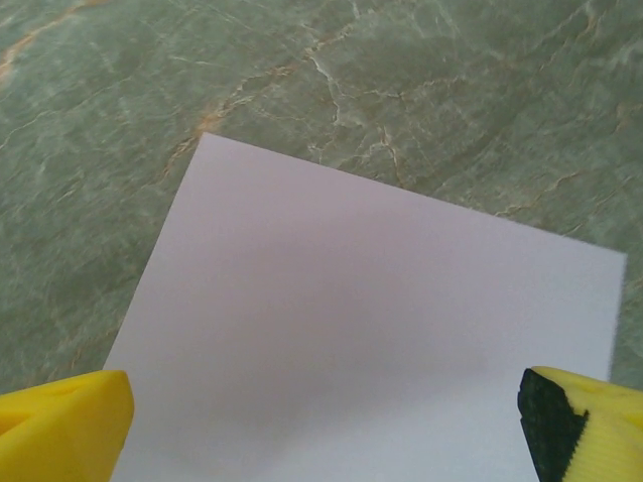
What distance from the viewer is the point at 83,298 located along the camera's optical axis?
171 millimetres

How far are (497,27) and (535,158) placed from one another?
7.2 centimetres

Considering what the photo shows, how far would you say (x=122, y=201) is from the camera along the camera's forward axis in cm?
18.1

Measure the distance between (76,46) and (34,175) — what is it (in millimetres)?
72

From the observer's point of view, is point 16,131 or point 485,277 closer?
point 485,277

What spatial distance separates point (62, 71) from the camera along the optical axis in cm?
19.9

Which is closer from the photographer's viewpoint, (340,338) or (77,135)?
(340,338)

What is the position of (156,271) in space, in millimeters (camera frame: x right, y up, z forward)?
(-72, -13, 173)

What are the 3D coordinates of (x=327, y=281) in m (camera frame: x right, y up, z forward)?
(0.002, -0.017, 0.170)

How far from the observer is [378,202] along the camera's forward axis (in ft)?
0.582

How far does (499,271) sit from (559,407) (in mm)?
97

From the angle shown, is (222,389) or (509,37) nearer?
(222,389)

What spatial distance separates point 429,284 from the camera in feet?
0.552

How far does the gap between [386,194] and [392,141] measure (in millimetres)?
26

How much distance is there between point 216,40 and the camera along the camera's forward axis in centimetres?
20.0

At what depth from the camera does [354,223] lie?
175 mm

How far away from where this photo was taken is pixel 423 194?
0.178 meters

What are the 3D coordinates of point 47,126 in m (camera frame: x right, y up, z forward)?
(-0.135, 0.056, 0.191)

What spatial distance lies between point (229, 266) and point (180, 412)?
0.204ft

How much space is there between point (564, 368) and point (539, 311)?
0.024 metres

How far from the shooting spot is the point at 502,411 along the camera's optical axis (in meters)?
0.156
